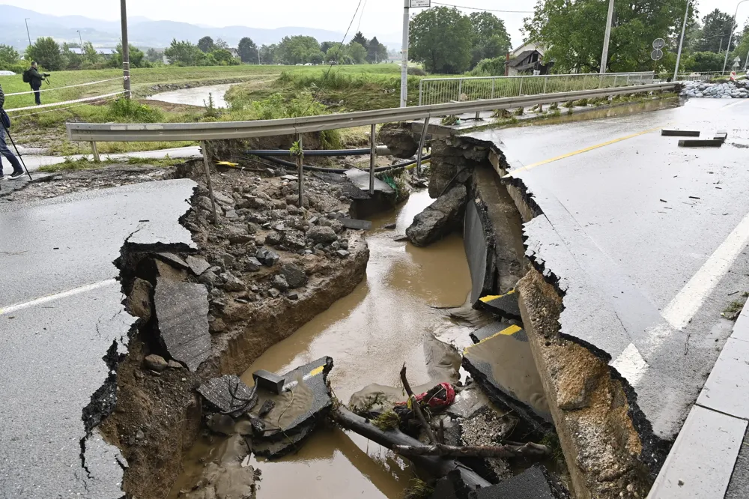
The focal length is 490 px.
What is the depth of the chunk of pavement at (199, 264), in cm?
575.4
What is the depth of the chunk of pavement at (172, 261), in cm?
544.5
